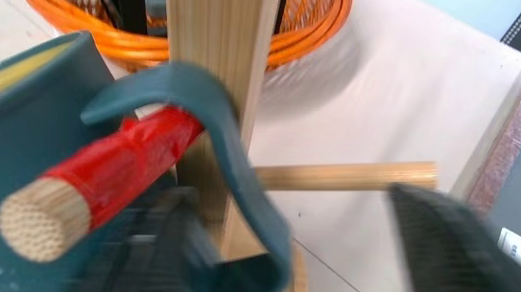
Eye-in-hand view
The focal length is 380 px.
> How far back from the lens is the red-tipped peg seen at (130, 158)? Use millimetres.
71mm or so.
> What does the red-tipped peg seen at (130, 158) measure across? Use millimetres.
Something like 13mm.
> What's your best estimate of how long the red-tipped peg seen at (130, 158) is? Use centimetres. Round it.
It comes to about 4cm.
